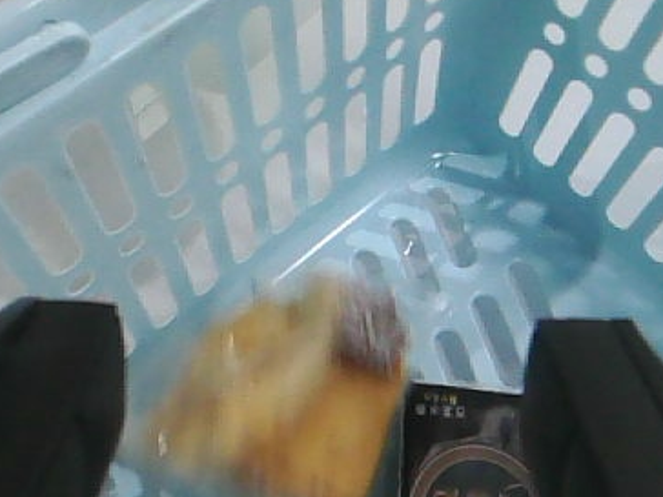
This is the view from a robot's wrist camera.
Prompt: From the camera, how far is the spot at (130, 10) in cm?
Response: About 22.0 cm

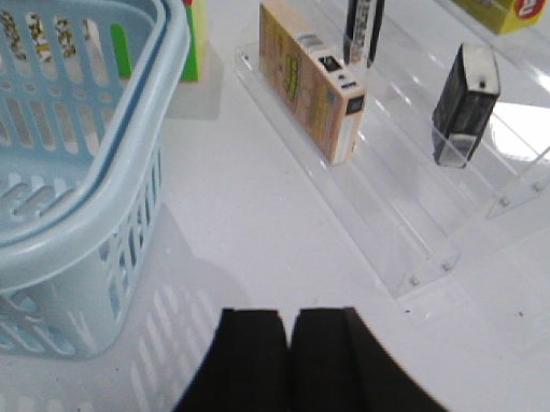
Prompt: From the camera, how far is the spot at (147, 252) in cm?
Response: About 43.0 cm

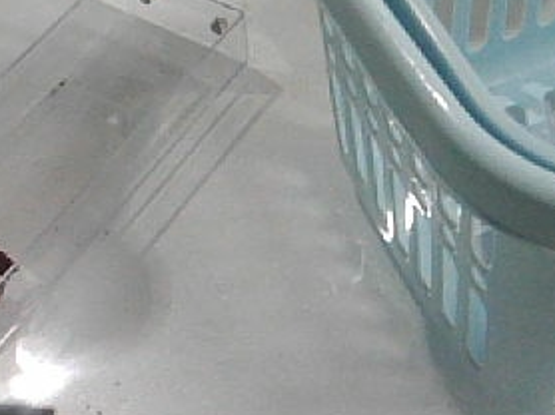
Prompt: From the camera, how far is the spot at (246, 272) in cm?
Response: About 43.6 cm

